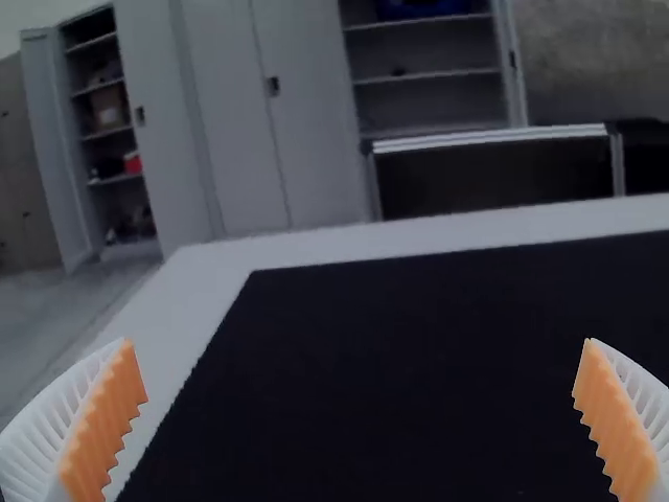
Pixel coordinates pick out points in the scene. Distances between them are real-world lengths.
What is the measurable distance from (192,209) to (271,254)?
107.17 inches

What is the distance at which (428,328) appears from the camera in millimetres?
654

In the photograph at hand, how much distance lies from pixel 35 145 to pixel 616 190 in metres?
3.37

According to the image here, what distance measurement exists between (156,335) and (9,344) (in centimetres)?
253.6

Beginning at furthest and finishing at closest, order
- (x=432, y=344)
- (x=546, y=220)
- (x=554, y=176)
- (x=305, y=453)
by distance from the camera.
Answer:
1. (x=554, y=176)
2. (x=546, y=220)
3. (x=432, y=344)
4. (x=305, y=453)

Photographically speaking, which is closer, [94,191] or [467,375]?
[467,375]

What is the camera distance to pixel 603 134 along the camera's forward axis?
5.089ft

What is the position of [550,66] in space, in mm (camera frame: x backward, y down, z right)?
(-3681, -1380, 1315)

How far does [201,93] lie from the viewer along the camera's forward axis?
11.181 feet

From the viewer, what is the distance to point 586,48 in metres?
3.60

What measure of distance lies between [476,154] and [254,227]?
7.724 ft

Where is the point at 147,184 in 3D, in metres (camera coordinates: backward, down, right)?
(-3.192, -0.456, -1.291)

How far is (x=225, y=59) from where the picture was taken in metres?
3.31

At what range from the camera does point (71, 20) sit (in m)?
3.17

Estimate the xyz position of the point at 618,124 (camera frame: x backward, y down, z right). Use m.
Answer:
(-3.556, -0.949, 1.767)

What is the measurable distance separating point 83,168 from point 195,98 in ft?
3.40

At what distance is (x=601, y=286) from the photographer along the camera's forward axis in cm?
69.8

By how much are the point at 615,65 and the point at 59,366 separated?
4021 millimetres

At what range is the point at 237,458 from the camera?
0.46 m

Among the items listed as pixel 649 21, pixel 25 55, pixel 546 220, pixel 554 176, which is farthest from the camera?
pixel 649 21

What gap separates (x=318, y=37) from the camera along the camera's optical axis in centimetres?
322.3

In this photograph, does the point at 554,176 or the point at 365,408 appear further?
the point at 554,176
